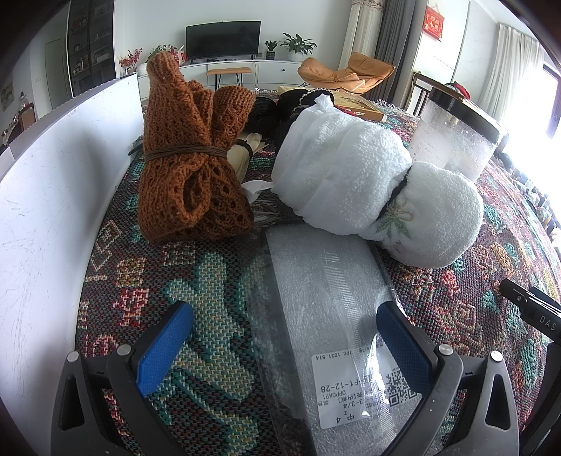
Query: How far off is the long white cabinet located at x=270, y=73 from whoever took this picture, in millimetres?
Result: 2028 millimetres
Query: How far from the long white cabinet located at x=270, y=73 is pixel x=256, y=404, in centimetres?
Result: 287.5 centimetres
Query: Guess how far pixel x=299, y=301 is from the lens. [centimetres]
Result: 12.2 centimetres
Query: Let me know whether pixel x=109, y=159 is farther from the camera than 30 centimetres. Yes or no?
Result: no
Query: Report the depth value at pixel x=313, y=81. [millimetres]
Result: 1512 millimetres
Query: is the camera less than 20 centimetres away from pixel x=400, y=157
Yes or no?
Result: yes
